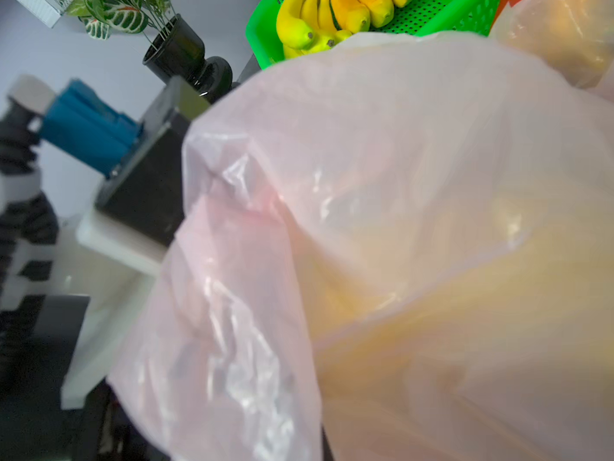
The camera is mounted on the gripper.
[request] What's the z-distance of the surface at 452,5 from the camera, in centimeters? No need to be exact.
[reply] Maybe 23 centimeters.
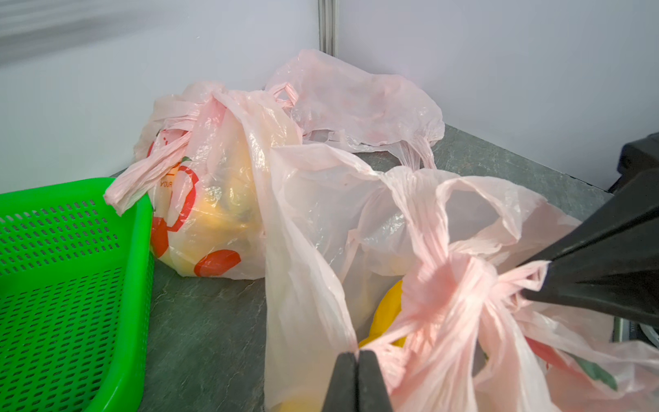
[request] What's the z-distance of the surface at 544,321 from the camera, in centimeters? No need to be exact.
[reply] Maybe 11 centimeters.
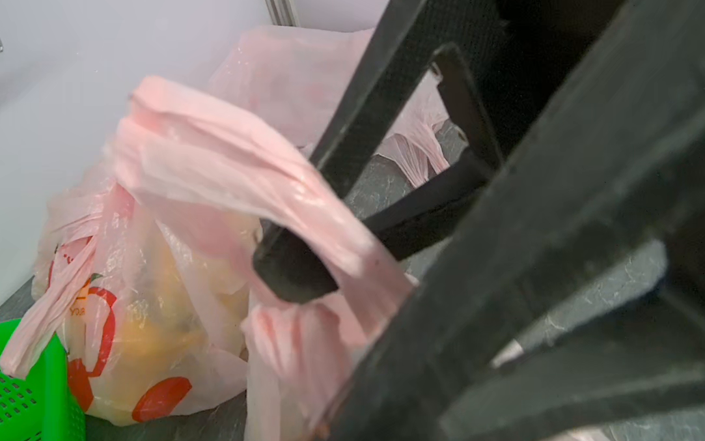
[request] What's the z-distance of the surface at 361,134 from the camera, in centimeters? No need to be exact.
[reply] Maybe 9 centimeters.
